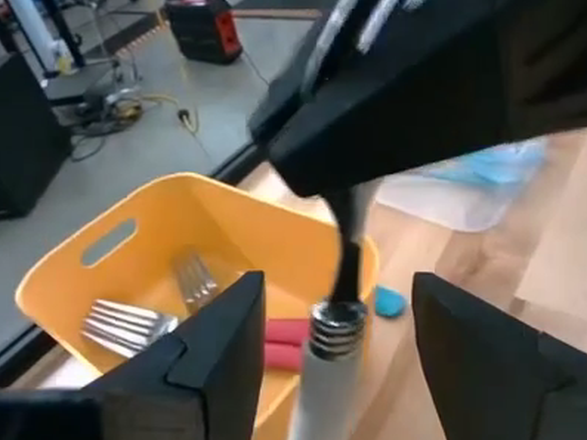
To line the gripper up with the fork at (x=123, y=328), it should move 13.0 cm left and 13.4 cm down.
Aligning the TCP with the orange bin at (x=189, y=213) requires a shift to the left.
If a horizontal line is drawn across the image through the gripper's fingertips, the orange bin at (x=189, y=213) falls above it.
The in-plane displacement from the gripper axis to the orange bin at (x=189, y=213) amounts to 9.3 cm left and 7.3 cm down.
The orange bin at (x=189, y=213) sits 36.5 cm from the camera.
